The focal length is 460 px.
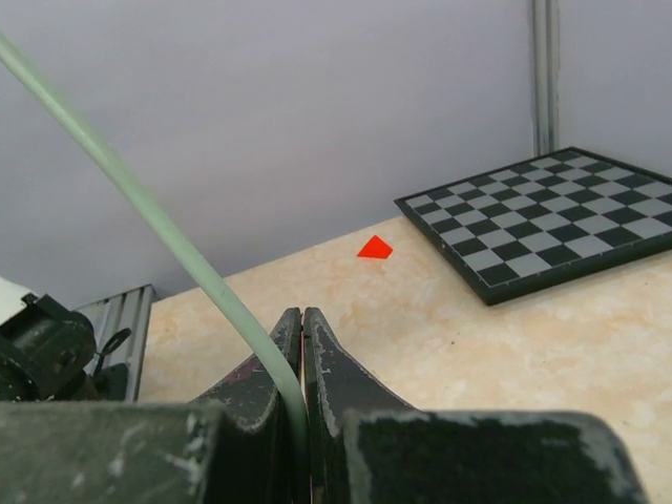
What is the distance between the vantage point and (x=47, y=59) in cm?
58.0

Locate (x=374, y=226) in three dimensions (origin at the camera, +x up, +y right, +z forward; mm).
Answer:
(41, 60, 731)

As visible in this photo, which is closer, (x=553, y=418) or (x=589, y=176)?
(x=553, y=418)

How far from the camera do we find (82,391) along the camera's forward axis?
16.67 inches

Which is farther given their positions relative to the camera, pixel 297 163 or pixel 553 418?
pixel 297 163

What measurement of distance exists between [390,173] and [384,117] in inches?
3.70

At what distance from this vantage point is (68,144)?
627 mm

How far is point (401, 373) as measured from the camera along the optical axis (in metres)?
0.44

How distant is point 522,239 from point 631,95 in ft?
0.95

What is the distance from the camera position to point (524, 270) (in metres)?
0.50

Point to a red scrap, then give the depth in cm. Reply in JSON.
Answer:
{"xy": [375, 249], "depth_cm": 65.2}

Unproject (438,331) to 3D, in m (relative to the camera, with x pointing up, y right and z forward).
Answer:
(-0.083, 0.107, 0.479)

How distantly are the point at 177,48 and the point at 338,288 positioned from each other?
39.6cm

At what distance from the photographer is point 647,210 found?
1.801ft

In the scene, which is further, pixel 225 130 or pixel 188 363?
pixel 225 130

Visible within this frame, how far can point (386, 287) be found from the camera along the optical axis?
57.4 cm

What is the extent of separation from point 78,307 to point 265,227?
33.2cm

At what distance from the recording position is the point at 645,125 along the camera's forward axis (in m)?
0.64
